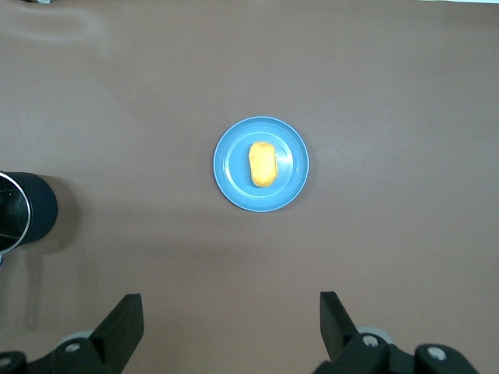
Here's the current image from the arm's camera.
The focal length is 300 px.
Need depth of the potato from the camera. -> 0.594 m, roughly.
need width of the potato -> Roughly 0.054 m.
Give an estimate of the distance between the pot near (39, 206) and the potato near (263, 164). -> My estimate is 0.467 m.
Along its longest axis, how long is the potato? -> 0.089 m end to end.
